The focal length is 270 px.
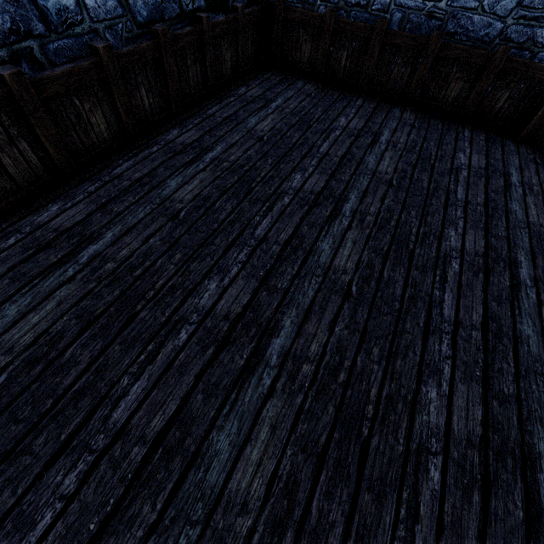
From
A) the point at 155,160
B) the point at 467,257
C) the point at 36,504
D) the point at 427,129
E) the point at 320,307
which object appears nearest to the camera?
the point at 36,504

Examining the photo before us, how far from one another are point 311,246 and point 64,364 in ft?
7.75

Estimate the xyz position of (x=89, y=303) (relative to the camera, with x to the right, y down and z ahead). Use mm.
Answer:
(-1542, 262, 2301)

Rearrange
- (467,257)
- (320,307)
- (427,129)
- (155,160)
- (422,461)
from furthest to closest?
(427,129), (155,160), (467,257), (320,307), (422,461)

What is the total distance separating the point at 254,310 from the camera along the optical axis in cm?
239

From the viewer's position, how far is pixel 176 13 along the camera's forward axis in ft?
13.0

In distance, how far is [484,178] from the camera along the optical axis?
4000 millimetres

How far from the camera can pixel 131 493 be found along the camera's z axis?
63.2 inches

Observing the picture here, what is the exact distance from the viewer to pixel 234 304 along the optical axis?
2.41m

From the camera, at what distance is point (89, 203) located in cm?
300

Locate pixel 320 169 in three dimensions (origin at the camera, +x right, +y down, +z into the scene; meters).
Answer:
(0.68, -1.42, 3.77)

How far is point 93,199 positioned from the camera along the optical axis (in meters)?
3.04

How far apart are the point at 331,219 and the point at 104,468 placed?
2928mm

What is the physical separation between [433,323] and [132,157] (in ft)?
13.1

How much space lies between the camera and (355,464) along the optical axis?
5.85 feet

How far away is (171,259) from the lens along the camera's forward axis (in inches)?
104

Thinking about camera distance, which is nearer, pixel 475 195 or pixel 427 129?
pixel 475 195

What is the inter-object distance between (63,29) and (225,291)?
3267 millimetres

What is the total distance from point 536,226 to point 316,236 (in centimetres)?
288

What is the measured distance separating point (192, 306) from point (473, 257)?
3.03 metres

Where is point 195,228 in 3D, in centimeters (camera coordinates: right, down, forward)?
(-82, -47, 292)

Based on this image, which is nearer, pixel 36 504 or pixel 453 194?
pixel 36 504

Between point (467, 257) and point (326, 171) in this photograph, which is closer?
point (467, 257)
